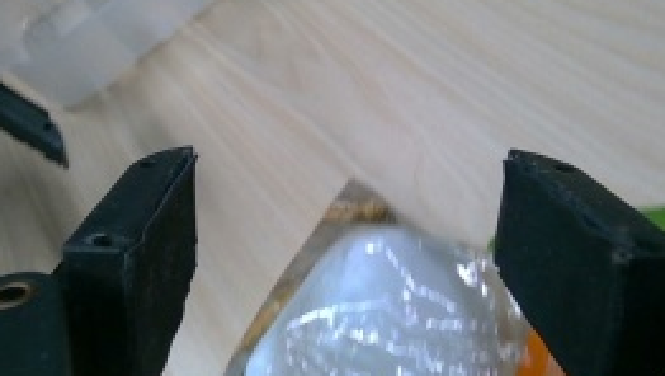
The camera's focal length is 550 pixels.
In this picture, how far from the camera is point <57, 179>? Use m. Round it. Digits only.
0.32

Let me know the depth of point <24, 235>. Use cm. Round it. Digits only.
30

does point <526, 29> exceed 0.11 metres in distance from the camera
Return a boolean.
True

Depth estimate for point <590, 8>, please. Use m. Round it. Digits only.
0.28

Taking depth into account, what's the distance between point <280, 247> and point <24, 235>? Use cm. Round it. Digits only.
16

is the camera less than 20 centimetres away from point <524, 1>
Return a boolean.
False

